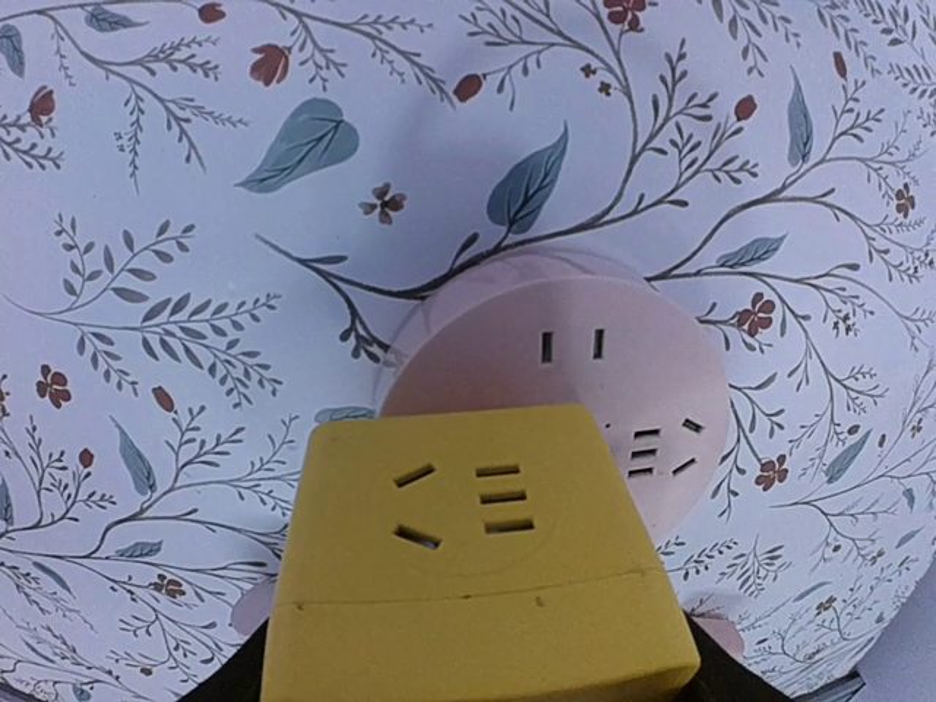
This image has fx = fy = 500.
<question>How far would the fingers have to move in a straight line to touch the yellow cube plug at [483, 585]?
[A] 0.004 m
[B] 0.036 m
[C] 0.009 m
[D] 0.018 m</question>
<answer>B</answer>
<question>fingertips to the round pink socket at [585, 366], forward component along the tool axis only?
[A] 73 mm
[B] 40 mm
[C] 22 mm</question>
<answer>B</answer>
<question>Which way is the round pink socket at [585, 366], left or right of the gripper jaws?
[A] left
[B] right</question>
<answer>B</answer>
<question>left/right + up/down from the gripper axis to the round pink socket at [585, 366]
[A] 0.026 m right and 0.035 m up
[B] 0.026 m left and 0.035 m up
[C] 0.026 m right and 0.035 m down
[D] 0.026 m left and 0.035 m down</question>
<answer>A</answer>
